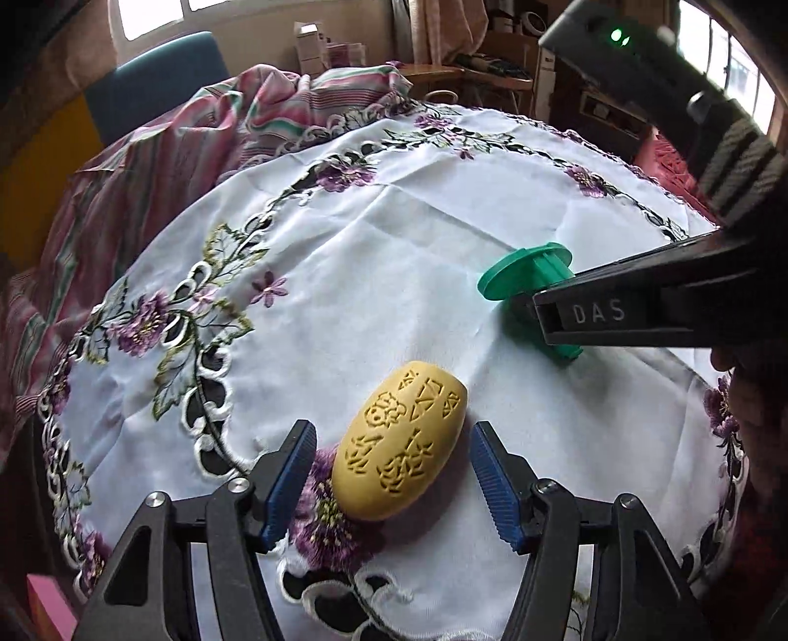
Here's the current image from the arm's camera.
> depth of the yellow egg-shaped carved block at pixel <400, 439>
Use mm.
Roughly 112 mm.
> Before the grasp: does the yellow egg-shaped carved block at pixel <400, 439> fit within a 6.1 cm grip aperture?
Yes.
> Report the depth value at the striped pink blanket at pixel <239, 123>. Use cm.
Roughly 30.9 cm.
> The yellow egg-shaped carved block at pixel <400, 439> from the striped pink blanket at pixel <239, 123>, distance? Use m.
Roughly 0.464 m.
